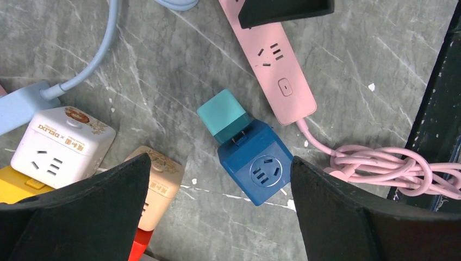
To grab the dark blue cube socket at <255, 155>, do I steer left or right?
Right

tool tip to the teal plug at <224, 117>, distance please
4 inches

